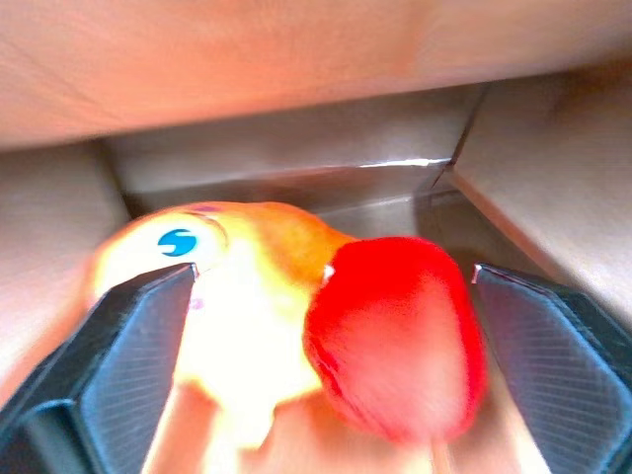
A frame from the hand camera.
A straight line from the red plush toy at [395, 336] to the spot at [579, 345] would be 5.0 cm long.
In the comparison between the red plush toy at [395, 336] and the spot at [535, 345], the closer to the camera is the spot at [535, 345].
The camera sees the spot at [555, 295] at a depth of 7.8 cm.
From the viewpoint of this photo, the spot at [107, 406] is 6.3 cm away.
